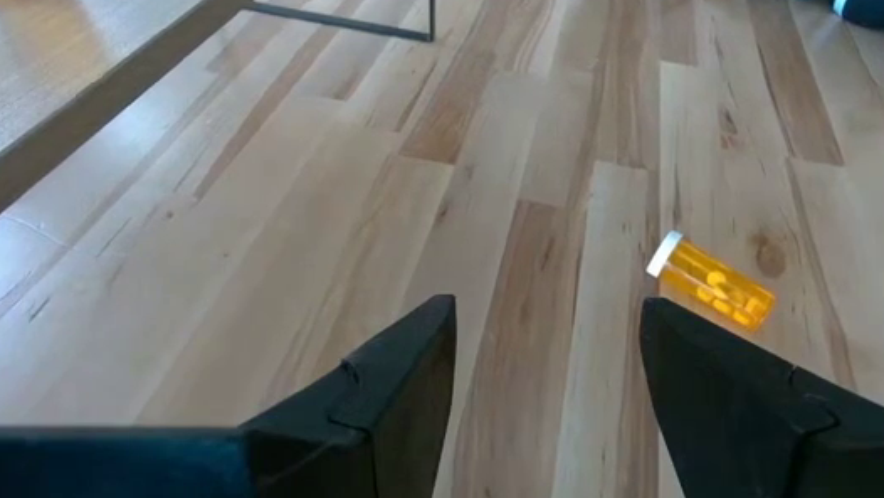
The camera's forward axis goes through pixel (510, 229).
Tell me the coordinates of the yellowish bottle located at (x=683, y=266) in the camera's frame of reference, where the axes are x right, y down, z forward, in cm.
9.4, 2.1, 29.6
